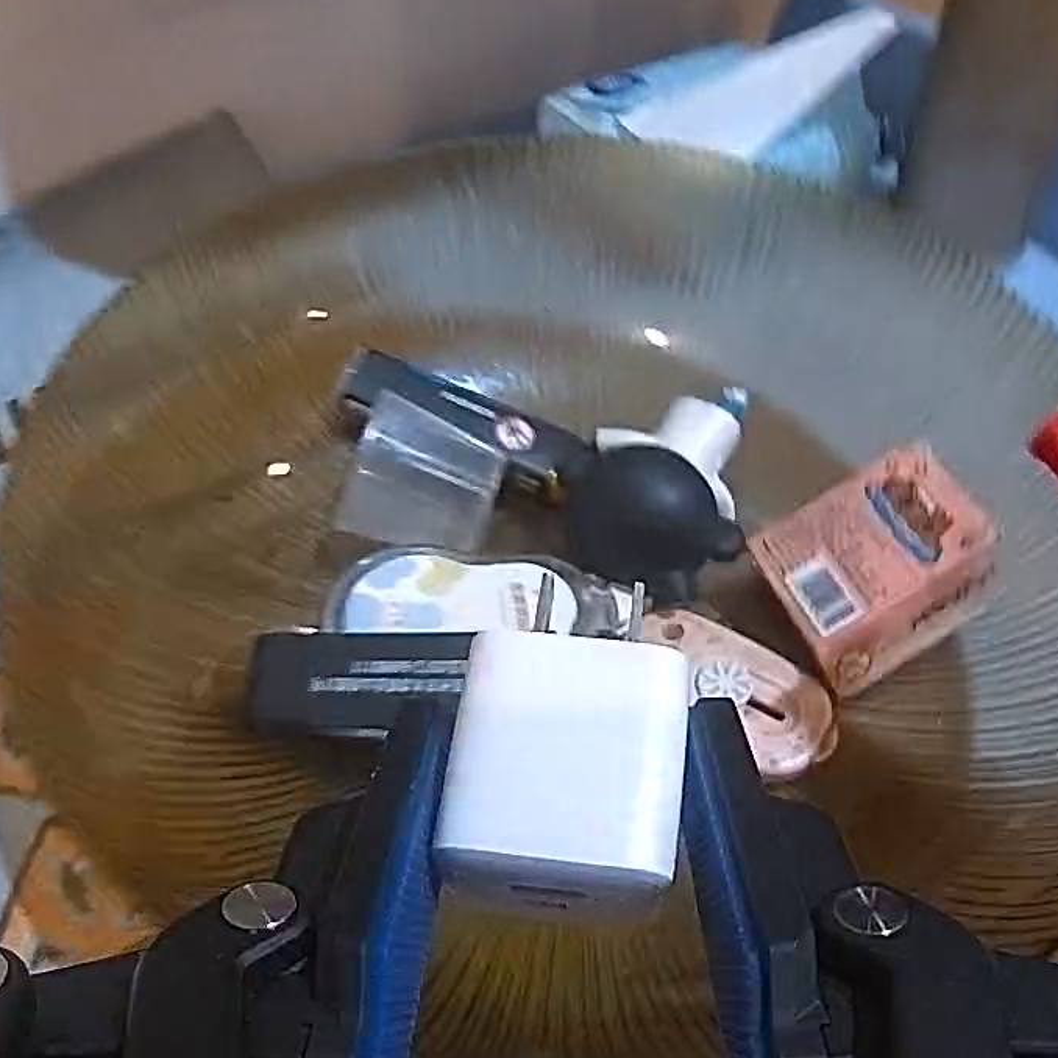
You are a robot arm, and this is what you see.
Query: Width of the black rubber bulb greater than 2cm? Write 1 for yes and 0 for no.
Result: 1
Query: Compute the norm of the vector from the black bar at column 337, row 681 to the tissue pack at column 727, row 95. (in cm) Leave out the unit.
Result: 27.3
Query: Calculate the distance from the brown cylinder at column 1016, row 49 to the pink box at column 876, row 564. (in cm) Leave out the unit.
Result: 25.4
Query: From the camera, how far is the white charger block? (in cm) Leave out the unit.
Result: 9.9
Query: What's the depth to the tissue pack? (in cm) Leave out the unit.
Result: 35.4
